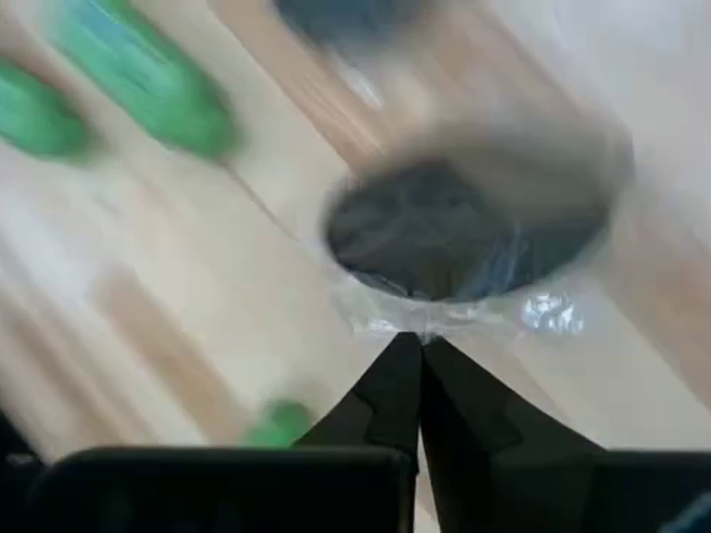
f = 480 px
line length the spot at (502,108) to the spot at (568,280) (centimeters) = 7.3
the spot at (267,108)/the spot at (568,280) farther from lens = spot at (267,108)
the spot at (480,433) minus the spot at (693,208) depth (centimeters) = -10.7
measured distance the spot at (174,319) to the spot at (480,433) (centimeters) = 25.6
